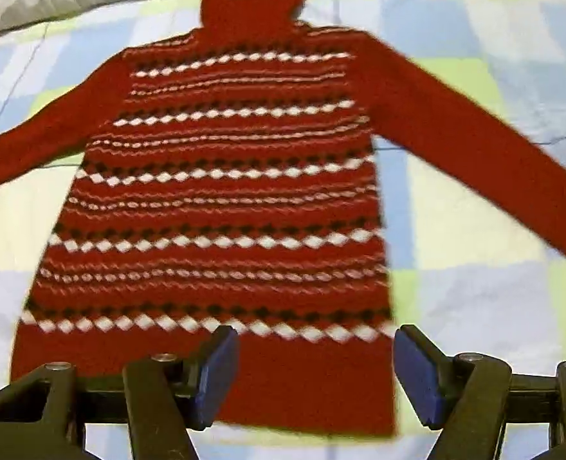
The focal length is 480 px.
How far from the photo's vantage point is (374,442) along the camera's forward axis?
373 millimetres

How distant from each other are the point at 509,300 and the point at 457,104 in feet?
0.886

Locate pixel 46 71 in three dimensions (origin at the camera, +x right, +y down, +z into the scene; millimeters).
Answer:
(-416, -273, 749)

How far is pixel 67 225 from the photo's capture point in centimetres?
54.1

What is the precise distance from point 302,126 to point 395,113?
4.57 inches

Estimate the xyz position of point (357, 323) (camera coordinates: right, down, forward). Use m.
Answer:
(0.067, 0.085, 0.431)

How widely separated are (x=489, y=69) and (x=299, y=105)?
0.273 meters

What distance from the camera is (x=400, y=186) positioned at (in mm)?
521

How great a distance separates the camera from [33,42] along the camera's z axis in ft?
2.664

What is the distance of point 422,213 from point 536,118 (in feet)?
0.729

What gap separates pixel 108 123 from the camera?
0.638 meters

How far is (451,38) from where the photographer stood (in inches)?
25.76

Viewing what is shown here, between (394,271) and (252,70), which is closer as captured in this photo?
(394,271)

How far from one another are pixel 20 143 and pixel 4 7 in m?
0.405

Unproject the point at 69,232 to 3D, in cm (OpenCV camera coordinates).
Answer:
(-25.1, 0.4, 53.5)

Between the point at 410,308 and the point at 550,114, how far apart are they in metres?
0.341

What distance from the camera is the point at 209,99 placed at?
2.076 feet

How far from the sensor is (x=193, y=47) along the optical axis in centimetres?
70.1

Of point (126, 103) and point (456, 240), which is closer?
point (456, 240)

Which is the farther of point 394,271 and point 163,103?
point 163,103

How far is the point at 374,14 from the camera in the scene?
0.702 meters
